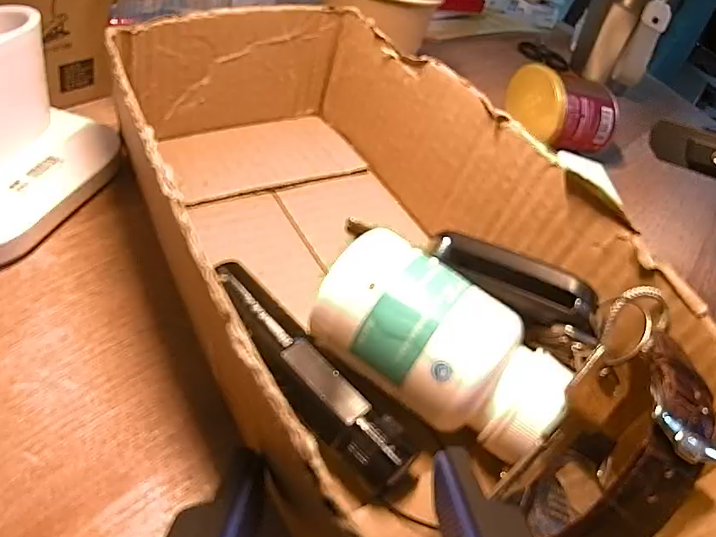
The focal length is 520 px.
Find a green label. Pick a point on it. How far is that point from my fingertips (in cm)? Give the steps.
Where the fingertips would meet: at (342, 470), depth ≈ 13.1 cm
Green label: at (405, 318), depth ≈ 13.8 cm
Forward = object depth - fingertip depth = 13.8 - 13.1 = 0.7 cm
Right of the fingertips ≈ 1.7 cm
Down from the fingertips ≈ -3.9 cm
Total distance = √(forward² + right² + down²) = √(0.7² + 1.7² + (-3.9)²) = 4.3 cm
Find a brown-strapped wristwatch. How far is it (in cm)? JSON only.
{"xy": [602, 501], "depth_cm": 10.6}
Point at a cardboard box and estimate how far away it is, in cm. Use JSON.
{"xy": [269, 127], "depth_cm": 25.1}
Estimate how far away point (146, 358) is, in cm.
16.0
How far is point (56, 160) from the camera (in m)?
0.19
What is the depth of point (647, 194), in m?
0.32
